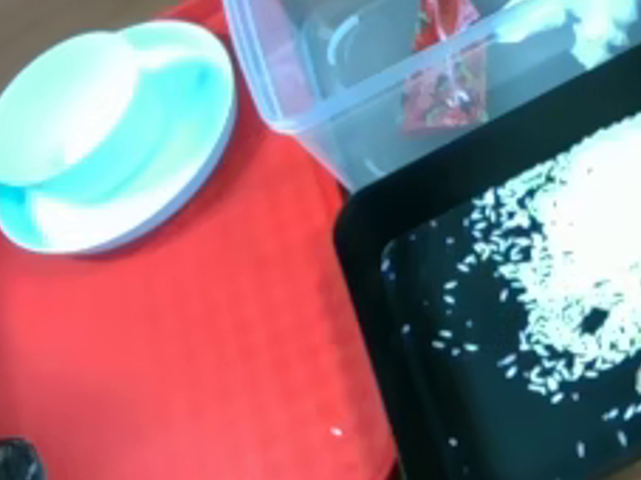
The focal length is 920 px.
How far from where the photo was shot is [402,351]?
0.465m

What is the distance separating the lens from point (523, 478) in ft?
1.349

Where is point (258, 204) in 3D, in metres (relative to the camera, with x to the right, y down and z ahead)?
(-0.034, -0.022, 0.565)

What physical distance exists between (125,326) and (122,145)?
106mm

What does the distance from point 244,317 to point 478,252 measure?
0.452 ft

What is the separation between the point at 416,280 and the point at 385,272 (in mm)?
19

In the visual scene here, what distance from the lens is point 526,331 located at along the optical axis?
0.441 m

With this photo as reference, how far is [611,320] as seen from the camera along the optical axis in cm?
42.2

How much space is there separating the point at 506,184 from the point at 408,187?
54 mm

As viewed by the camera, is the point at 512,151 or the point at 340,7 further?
the point at 340,7

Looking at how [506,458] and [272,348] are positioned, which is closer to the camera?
[506,458]

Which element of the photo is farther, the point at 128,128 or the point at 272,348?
the point at 128,128

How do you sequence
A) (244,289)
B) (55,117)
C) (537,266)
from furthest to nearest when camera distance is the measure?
(55,117), (244,289), (537,266)

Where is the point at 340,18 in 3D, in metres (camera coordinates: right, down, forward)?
(0.014, -0.146, 0.601)

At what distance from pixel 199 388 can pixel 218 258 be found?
79mm

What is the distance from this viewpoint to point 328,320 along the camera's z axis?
500 mm

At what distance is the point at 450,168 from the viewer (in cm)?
47.9

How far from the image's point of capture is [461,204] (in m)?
0.493

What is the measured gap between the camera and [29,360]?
0.590 meters

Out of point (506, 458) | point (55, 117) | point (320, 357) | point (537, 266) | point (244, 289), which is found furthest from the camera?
point (55, 117)

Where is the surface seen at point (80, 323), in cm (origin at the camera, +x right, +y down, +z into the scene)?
(-13.8, 4.8, 58.6)

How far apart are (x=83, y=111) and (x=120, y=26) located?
0.534 ft

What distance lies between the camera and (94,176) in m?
0.580
